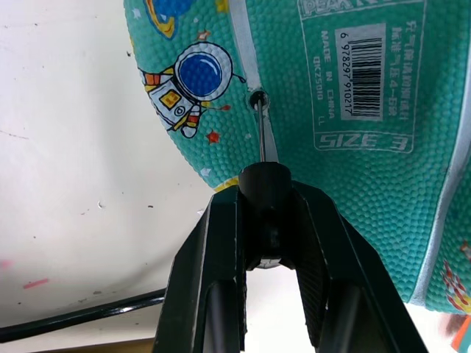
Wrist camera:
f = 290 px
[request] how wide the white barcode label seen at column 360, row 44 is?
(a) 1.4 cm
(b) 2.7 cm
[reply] (a) 1.4 cm
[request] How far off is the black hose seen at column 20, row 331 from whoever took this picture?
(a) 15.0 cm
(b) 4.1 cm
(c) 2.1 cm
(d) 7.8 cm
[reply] (a) 15.0 cm
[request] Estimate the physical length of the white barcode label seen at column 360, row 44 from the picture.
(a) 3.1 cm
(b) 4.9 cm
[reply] (a) 3.1 cm
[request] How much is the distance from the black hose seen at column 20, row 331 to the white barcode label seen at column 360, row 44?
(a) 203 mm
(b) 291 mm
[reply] (a) 203 mm
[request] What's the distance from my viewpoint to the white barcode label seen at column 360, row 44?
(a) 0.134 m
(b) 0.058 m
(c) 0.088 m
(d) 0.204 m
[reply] (c) 0.088 m
